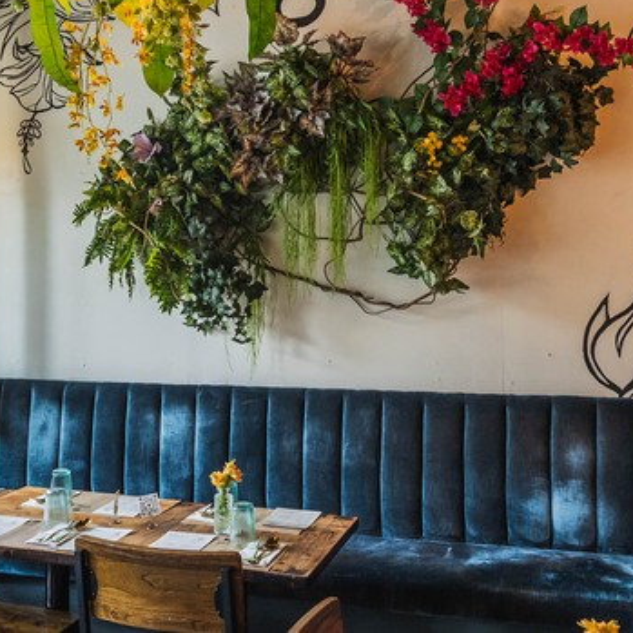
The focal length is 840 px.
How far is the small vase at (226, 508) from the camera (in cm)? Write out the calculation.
Endpoints: (230, 484), (224, 535)
Physical size: about 16.1 cm
Size in pixels = sqrt((230 - 224)^2 + (535 - 484)^2) = 51 px
Distance = focal length * physical size / size in pixels = 840 * 16.1 / 51 = 265.2 cm
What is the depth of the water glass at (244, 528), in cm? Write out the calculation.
Endpoints: (241, 500), (243, 549)
Physical size: about 14.7 cm
Size in pixels = sqrt((243 - 241)^2 + (549 - 500)^2) = 49 px
Distance = focal length * physical size / size in pixels = 840 * 14.7 / 49 = 252.0 cm
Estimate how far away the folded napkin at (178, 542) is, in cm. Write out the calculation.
Endpoints: (149, 545), (214, 536)
Physical size: about 20.0 cm
Size in pixels = sqrt((214 - 149)^2 + (545 - 536)^2) = 66 px
Distance = focal length * physical size / size in pixels = 840 * 20.0 / 66 = 254.5 cm
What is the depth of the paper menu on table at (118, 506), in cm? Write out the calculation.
Endpoints: (92, 510), (139, 512)
Physical size: about 16.4 cm
Size in pixels = sqrt((139 - 92)^2 + (512 - 510)^2) = 47 px
Distance = focal length * physical size / size in pixels = 840 * 16.4 / 47 = 293.1 cm
